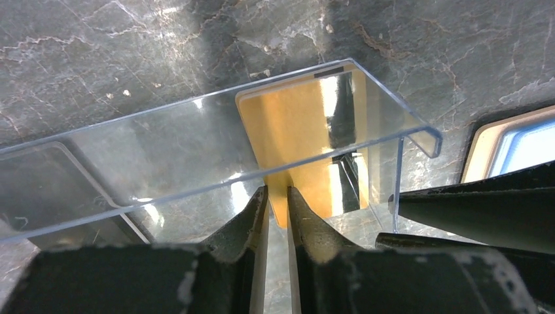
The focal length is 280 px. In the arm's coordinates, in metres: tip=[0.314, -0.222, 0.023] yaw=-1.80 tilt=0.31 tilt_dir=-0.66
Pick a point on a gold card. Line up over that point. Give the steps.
Gold card: pixel (294, 131)
Where the gripper would land: (275, 176)
Gap right in the image ~ 0.009 m
Gap up in the image ~ 0.034 m
Image right, in the arm's axes = (cos(yaw), sin(yaw)) = (cos(-1.80), sin(-1.80)) = (-0.227, -0.974)
Image up, in the arm's axes = (-sin(yaw), cos(yaw)) = (0.974, -0.227)
Move = gap right * image right + gap up * image up = 0.009 * (-0.227, -0.974) + 0.034 * (0.974, -0.227) = (0.031, -0.016) m
Target = tip + move = (0.314, -0.222) + (0.031, -0.016) = (0.345, -0.238) m
Length of the move = sqrt(0.031**2 + (-0.016)**2) = 0.035 m
Lined up before the move (within 0.02 m)? 0.035 >= 0.02, so no
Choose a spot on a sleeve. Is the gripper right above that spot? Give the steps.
Sleeve: pixel (163, 144)
Where the gripper would land: (275, 176)
Gap right in the image ~ -0.054 m
Gap up in the image ~ 0.026 m
Image right, in the arm's axes = (cos(yaw), sin(yaw)) = (cos(-1.80), sin(-1.80)) = (-0.227, -0.974)
Image up, in the arm's axes = (-sin(yaw), cos(yaw)) = (0.974, -0.227)
Move = gap right * image right + gap up * image up = -0.054 * (-0.227, -0.974) + 0.026 * (0.974, -0.227) = (0.038, 0.047) m
Target = tip + move = (0.314, -0.222) + (0.038, 0.047) = (0.352, -0.175) m
Length of the move = sqrt(0.038**2 + 0.047**2) = 0.060 m
Lined up (within 0.02 m)? 0.060 >= 0.02, so no
